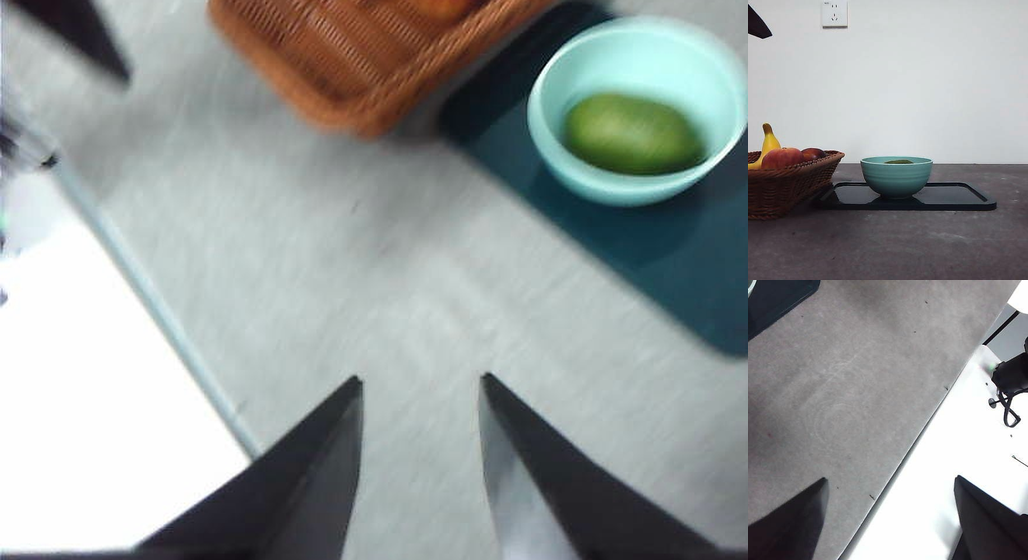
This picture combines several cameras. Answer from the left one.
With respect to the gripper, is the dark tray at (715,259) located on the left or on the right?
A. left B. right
B
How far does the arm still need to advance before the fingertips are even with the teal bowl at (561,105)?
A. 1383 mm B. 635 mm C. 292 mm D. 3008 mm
C
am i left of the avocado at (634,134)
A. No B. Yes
B
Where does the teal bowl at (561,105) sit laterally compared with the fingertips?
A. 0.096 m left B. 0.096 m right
B
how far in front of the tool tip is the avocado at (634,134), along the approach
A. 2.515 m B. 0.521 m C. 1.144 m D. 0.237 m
D
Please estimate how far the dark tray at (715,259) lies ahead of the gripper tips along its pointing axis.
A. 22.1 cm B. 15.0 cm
A
